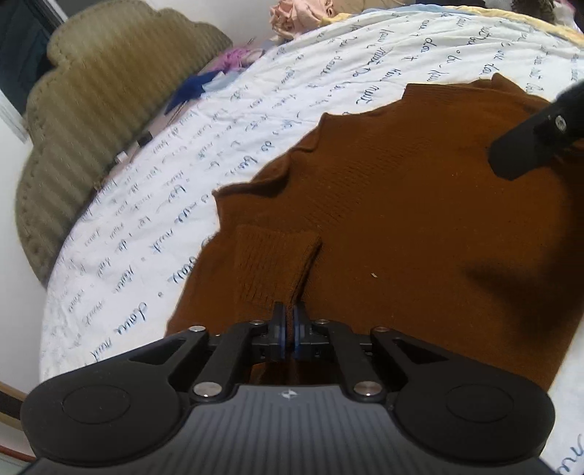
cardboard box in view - no
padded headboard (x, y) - 95,121
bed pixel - 255,121
